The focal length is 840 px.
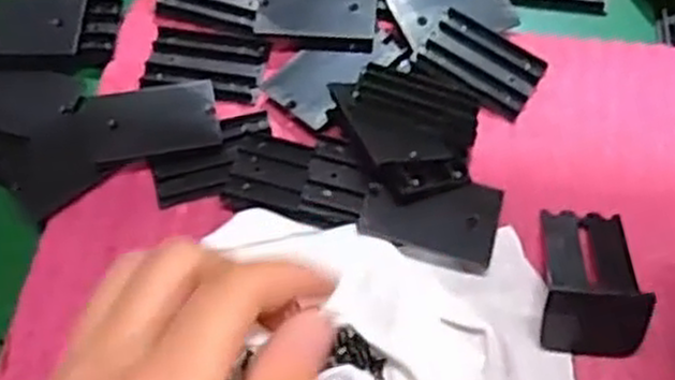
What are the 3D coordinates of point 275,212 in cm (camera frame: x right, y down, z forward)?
(-2.6, 0.9, 34.7)

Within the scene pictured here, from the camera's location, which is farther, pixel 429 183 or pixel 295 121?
pixel 295 121

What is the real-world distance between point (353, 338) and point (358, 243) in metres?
0.04

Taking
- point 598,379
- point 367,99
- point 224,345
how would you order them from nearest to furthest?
point 224,345
point 598,379
point 367,99

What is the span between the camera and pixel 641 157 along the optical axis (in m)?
0.36

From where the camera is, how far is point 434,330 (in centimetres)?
32.1

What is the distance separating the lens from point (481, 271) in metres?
0.34

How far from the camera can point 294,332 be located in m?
0.24

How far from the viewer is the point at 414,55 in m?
0.38

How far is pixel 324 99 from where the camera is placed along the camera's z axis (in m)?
0.37

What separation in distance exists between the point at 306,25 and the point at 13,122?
0.459 ft

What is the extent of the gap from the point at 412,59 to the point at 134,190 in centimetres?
13.6

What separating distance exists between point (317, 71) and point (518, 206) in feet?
0.36

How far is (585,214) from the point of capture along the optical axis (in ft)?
1.15

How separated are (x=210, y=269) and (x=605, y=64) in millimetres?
232

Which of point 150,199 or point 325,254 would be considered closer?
point 325,254

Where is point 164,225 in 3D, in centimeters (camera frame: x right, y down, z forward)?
(-7.4, 1.5, 36.0)

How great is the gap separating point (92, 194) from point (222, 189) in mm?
58

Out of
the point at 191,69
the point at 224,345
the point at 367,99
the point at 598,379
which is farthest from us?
the point at 191,69

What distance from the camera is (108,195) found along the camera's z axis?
14.32 inches

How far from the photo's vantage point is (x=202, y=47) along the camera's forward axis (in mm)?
397

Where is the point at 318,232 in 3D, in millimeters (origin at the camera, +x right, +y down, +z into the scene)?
(-8, 17, 345)

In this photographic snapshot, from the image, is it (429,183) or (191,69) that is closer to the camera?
(429,183)
